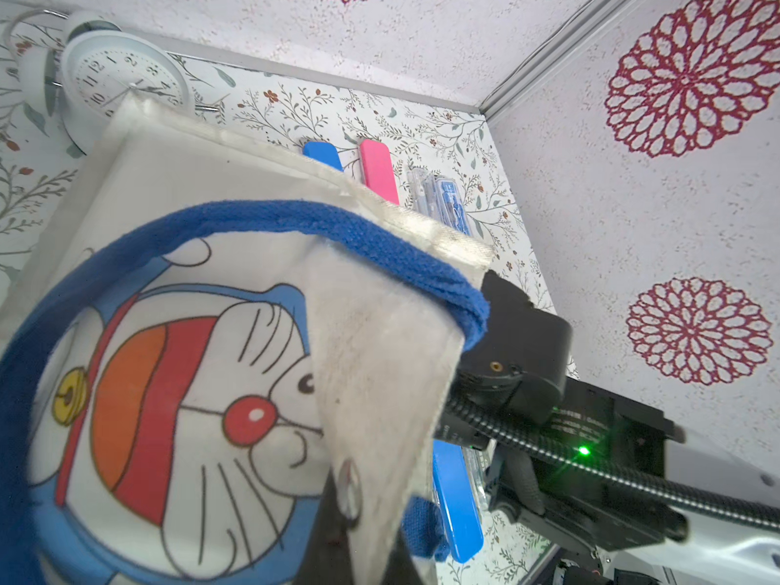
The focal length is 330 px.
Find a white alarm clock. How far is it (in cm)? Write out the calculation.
Pixel: (107, 64)
Opposite edges: (64, 127), (140, 38)
Apparent span = sqrt((140 - 64)^2 + (127 - 38)^2) = 117 px
Real span ≈ 10.3 cm
Depth = focal length * real span / apparent span = 330 * 10.3 / 117 = 29.1 cm
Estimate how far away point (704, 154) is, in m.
0.509
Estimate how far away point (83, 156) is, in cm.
30.0
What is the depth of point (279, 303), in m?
0.149
